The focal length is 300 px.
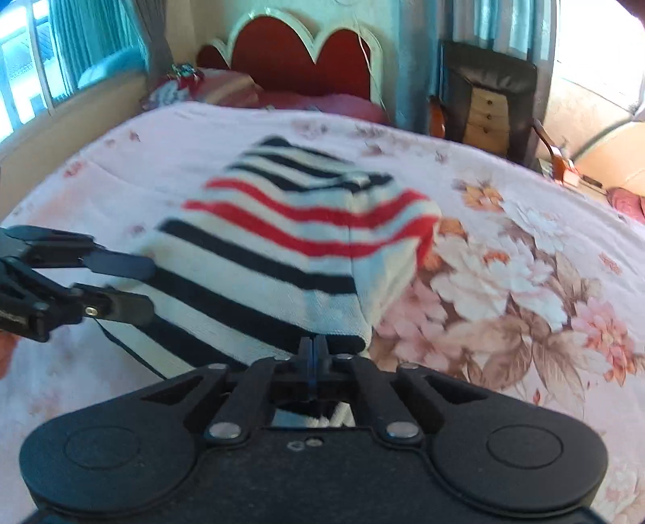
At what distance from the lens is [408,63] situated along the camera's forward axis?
1127mm

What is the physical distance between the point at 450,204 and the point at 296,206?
177 mm

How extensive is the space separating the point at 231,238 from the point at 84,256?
4.67 inches

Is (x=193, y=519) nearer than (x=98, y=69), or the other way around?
(x=193, y=519)

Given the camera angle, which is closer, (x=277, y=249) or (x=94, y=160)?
(x=277, y=249)

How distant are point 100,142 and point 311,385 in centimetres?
69.6

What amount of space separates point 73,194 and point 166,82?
1422mm

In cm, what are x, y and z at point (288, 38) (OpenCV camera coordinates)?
(-15.9, -135.6, 131.7)

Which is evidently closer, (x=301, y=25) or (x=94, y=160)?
(x=94, y=160)

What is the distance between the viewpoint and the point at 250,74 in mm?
1564

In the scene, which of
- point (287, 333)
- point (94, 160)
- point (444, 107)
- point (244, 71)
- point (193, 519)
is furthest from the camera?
point (244, 71)

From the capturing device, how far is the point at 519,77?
2.714 ft

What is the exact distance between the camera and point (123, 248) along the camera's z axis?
302mm

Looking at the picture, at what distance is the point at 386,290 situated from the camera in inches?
7.34

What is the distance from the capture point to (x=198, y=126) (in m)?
0.517

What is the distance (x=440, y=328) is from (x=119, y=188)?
481 mm

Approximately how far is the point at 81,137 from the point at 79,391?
1839 mm

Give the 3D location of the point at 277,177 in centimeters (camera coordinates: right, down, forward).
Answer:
(-3.6, -9.1, 26.9)

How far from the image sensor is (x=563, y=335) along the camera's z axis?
0.183m

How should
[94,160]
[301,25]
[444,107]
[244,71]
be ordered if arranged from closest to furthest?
[94,160] < [444,107] < [301,25] < [244,71]

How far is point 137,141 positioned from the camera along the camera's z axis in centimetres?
48.9

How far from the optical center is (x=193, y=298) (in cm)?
18.1

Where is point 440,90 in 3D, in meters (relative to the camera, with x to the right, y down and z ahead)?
(0.537, -0.799, 1.036)
